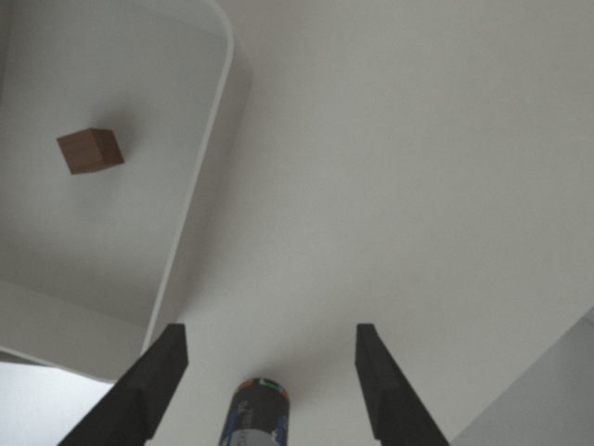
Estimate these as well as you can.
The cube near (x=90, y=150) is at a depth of 22.2 cm.
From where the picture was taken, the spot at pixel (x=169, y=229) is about 25.9 cm away.
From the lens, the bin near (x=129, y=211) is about 25.7 cm away.
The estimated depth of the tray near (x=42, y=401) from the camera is 30.0 cm.
